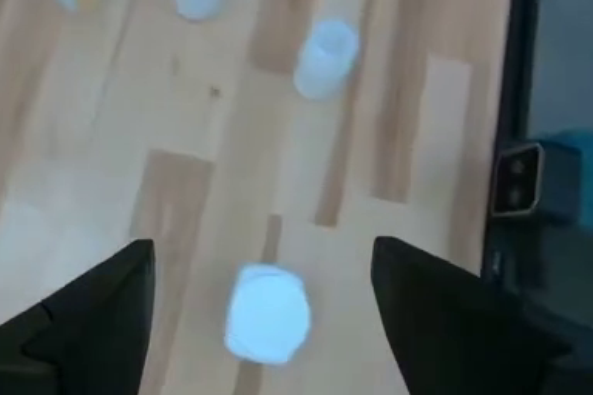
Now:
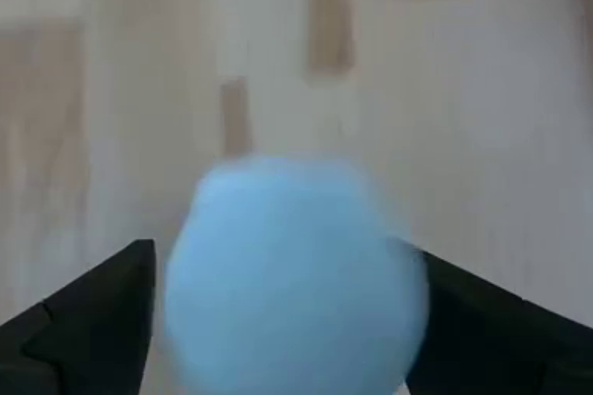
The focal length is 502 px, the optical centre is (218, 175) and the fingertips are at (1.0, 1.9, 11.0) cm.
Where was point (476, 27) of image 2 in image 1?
[400, 222]
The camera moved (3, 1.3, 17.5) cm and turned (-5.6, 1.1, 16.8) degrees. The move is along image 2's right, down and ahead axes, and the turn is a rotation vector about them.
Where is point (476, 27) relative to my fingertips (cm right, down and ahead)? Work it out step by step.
Same point in image 1: (400, 222)
Lens distortion: small
Without the rotation = (400, 222) rotated by (5.6, -1.1, -16.8) degrees = (388, 121)
Shift in y = 121 - 27 = 94 px
Pixels from centre = 121 - 175 = -54 px
Depth = (focal length × move down - pixels from centre × move ahead) / shift = (502 × 1.3 - (-54) × 17.5) / 94 = (652.6 - (-945)) / 94 = 1597.6 / 94 = 17.0 cm
Right of the camera = (x - centre x) × depth / focal length = (476 - 218) × 17.0 / 502 = 8.7 cm
Down from the camera = (y - centre y) × depth / focal length = (27 - 175) × 17.0 / 502 = -5.0 cm
Offset = (right, down, depth) - fingertips = (8.7, -5.0, 17.0) - (1.0, 1.9, 11.0) = (7.7, -6.9, 6.0) cm
Would closing now pinch that exact spot? no
